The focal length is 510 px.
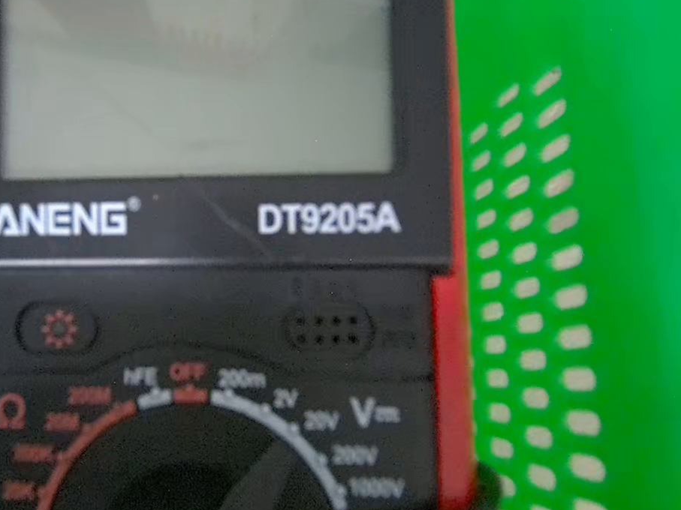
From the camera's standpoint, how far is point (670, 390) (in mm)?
108

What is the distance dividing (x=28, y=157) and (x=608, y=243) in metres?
0.111

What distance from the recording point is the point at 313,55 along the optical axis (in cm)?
8.6

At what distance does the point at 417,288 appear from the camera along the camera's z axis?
3.52 inches

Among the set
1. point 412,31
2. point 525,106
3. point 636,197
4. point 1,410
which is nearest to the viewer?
point 1,410

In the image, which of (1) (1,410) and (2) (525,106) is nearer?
(1) (1,410)

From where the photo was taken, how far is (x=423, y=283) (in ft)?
0.295

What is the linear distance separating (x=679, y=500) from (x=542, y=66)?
83 mm

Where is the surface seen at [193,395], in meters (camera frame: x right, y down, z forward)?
(-0.023, 0.020, 0.075)

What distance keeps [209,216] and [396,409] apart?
0.134 feet

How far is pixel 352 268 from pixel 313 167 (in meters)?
0.016

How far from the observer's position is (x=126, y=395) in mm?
73

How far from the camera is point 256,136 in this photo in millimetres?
83

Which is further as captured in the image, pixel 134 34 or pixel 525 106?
pixel 525 106

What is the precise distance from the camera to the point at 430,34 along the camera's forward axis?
0.300ft

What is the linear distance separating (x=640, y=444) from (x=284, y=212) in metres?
0.078

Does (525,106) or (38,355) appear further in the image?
(525,106)

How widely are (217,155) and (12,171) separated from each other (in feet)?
0.113

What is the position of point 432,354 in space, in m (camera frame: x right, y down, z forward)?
(0.013, 0.015, 0.090)

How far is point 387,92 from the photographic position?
89 millimetres

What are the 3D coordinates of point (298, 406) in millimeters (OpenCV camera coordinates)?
(-7, 22, 80)

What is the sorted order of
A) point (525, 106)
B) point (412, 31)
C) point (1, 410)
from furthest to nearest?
point (525, 106), point (412, 31), point (1, 410)

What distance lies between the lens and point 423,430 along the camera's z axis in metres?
0.087
